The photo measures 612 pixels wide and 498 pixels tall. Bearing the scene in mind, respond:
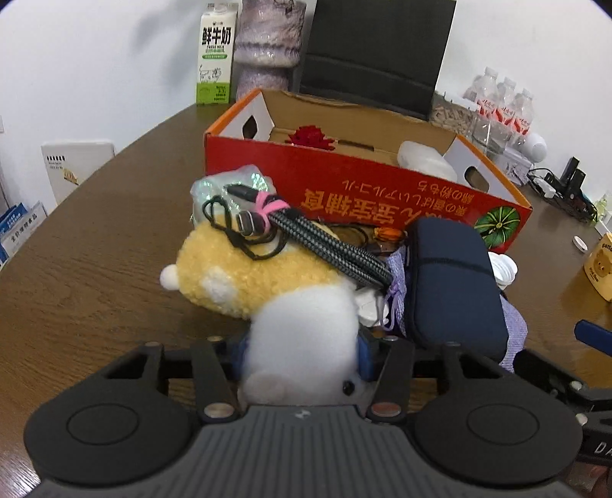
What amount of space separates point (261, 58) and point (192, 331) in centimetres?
50.1

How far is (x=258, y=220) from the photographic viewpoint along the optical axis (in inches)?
5.63

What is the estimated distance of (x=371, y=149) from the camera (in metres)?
0.429

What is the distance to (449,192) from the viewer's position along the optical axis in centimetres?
22.7

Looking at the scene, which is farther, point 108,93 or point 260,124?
point 108,93

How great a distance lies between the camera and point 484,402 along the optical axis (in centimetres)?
5.4

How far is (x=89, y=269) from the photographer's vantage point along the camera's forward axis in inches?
7.23

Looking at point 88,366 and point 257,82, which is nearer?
point 88,366

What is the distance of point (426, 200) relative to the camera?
0.775 feet

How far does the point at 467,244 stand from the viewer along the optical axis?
0.668ft

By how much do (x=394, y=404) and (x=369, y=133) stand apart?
432 millimetres

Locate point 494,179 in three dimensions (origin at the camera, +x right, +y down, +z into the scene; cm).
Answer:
(24.7, -10.0, 30.1)

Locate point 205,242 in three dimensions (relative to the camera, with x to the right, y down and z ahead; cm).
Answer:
(-5.3, -0.8, 14.9)

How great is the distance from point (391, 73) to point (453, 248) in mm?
427

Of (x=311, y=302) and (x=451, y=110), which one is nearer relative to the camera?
(x=311, y=302)

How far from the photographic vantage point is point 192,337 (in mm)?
164

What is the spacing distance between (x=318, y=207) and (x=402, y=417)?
8.34 inches

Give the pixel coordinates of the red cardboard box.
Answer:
(383, 192)
